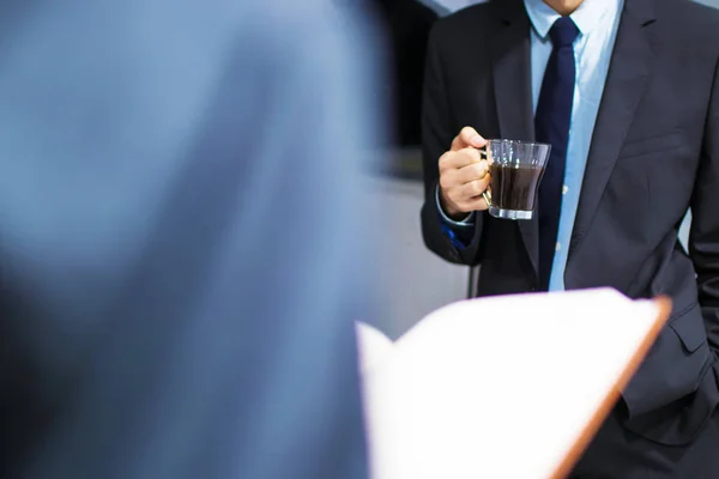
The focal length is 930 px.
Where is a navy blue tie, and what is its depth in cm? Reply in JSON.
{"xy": [554, 137], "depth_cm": 123.9}
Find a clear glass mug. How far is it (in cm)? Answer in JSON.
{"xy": [514, 177], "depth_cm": 112.0}
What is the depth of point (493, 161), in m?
1.130
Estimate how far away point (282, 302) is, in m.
0.725
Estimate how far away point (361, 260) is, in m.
0.738
